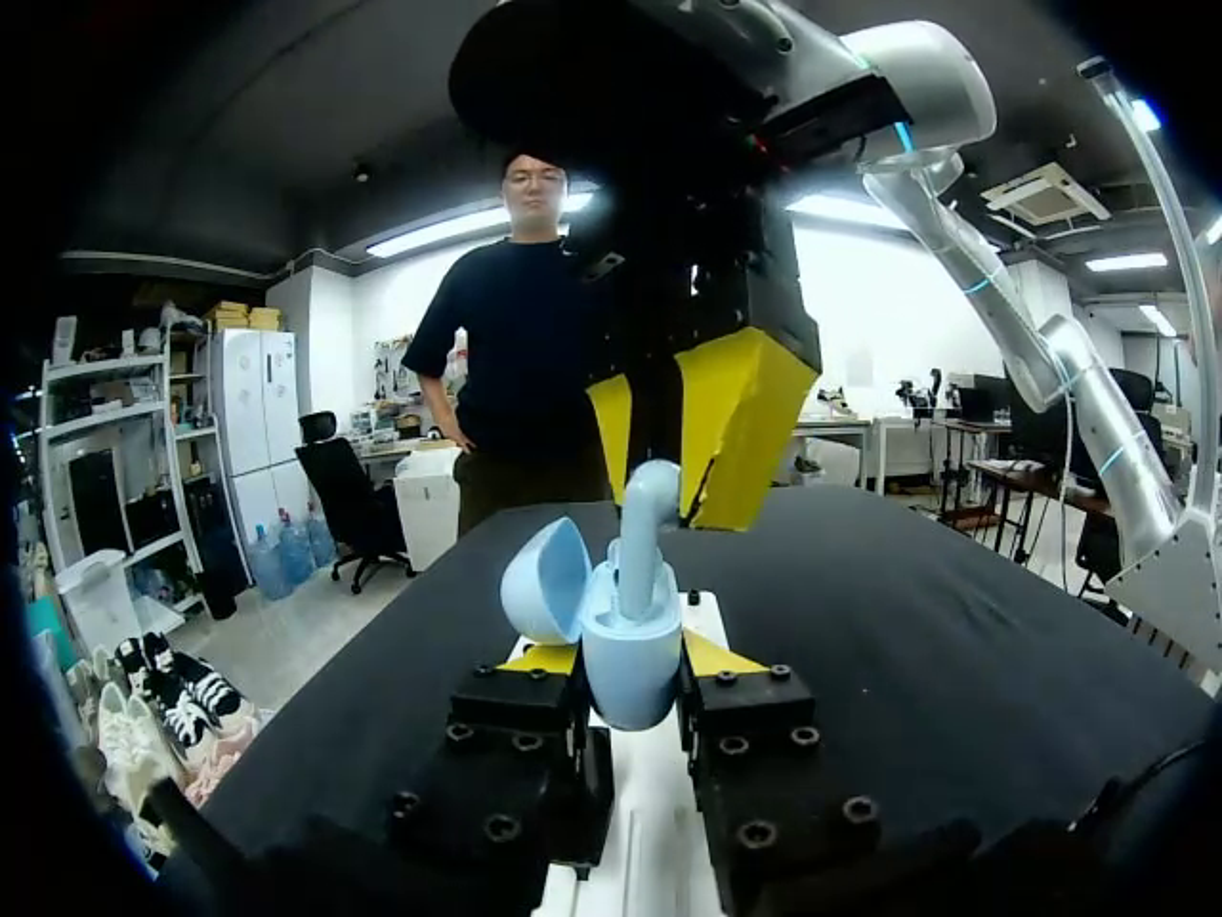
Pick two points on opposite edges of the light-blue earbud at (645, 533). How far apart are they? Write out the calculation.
Physical size ≈ 3.5 cm
Endpoints: (630, 617), (659, 459)
Size in pixels = √((659 − 630)² + (617 − 459)²) = 161 px
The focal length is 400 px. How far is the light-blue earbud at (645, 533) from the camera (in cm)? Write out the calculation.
Depth = focal length × physical size ÷ size in pixels = 400 × 3.5 ÷ 161 = 8.7 cm
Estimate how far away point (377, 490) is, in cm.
207.9
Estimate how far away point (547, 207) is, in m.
0.728
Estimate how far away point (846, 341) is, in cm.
285.1
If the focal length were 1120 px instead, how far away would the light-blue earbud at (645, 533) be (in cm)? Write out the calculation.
Depth = focal length × physical size ÷ size in pixels = 1120 × 3.5 ÷ 161 = 24.3 cm
